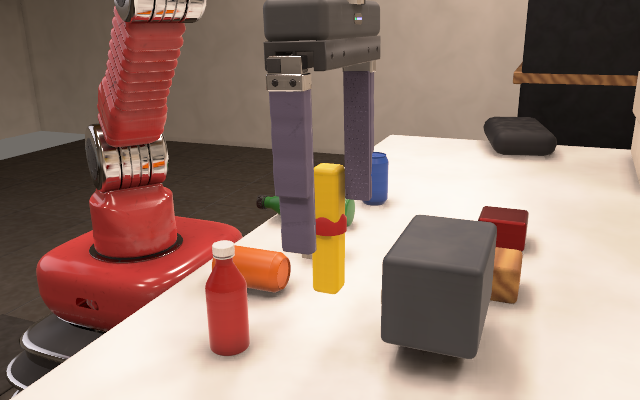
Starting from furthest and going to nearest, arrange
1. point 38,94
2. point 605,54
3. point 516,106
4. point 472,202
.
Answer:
point 38,94 → point 516,106 → point 605,54 → point 472,202

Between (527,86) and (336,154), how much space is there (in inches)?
132.08

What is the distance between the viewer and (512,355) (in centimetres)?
74.0

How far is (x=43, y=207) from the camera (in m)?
4.046

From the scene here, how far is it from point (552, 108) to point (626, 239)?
1.256 meters

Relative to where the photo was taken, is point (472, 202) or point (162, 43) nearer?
point (162, 43)

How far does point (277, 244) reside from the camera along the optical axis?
111.8cm

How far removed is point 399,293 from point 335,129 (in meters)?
4.891

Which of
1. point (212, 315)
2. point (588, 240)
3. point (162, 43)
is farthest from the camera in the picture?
point (588, 240)

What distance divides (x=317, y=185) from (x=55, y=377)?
0.440 m

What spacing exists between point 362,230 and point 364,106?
0.698m

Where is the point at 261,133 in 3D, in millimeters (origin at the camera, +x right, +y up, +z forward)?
(-604, 687, 5826)

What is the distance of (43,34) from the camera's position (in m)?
6.526

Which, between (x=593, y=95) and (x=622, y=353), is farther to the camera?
(x=593, y=95)

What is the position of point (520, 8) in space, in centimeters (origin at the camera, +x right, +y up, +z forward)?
(163.5, 156.2, 459.9)

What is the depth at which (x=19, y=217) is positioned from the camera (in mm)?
3842

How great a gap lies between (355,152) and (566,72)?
1969mm

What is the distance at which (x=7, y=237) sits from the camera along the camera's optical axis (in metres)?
3.482

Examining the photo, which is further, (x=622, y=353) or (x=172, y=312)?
(x=172, y=312)

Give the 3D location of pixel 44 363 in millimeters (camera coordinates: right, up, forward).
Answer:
(-525, -312, 1074)

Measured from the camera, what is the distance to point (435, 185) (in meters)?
1.505

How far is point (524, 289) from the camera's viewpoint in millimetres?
920

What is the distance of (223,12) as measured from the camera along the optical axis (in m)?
5.597
